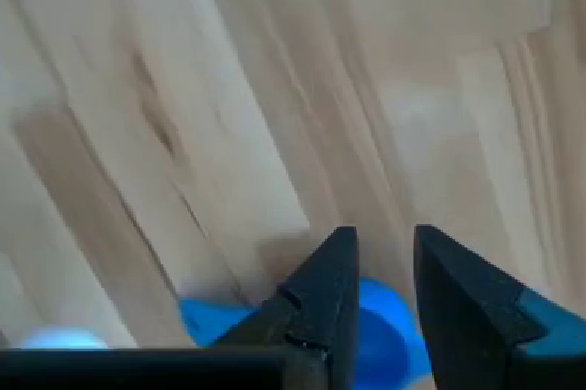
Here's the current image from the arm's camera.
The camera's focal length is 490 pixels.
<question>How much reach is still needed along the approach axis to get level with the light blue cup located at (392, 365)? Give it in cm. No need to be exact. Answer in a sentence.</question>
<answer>The forward distance from the fingertips along the gripper's pointing direction to the light blue cup located at (392, 365) is 8 cm.</answer>
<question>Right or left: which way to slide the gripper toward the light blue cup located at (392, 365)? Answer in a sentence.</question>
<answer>Relative to the end effector, the light blue cup located at (392, 365) falls on the right.</answer>
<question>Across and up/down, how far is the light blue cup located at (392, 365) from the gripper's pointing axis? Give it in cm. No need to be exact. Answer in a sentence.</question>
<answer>To center the light blue cup located at (392, 365) on the tool axis, the gripper moves 1 cm to the right and 11 cm down.</answer>
